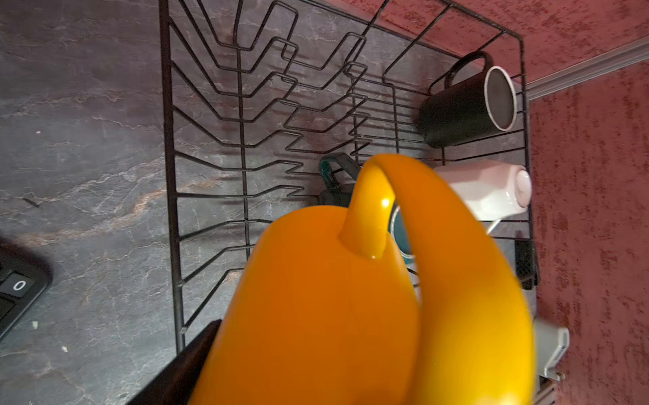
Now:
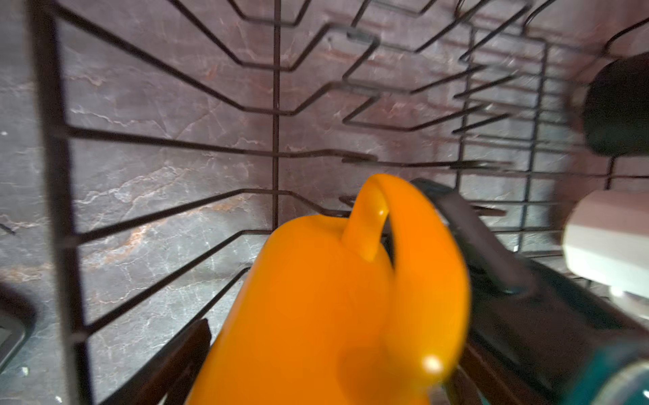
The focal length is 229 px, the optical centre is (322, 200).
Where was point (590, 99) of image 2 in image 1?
[421, 117]
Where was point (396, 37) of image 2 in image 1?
[311, 80]
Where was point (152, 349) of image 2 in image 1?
[150, 297]
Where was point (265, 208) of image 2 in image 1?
[235, 184]
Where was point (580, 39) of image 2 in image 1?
[415, 86]
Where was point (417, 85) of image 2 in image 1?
[326, 106]
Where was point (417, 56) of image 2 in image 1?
[324, 91]
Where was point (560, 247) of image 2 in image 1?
hidden
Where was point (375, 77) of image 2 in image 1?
[300, 102]
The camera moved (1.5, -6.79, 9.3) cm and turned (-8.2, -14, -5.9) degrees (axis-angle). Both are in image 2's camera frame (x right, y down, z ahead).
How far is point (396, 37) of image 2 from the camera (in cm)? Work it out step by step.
Same point in image 1: (311, 80)
Lens distortion: small, but non-square pixels can throw off triangulation
Depth by eye ~ 18.4 cm
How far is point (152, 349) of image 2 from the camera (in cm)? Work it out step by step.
Same point in image 1: (150, 297)
Lens distortion: small, but non-square pixels can throw off triangulation
Depth by eye ~ 17.4 cm
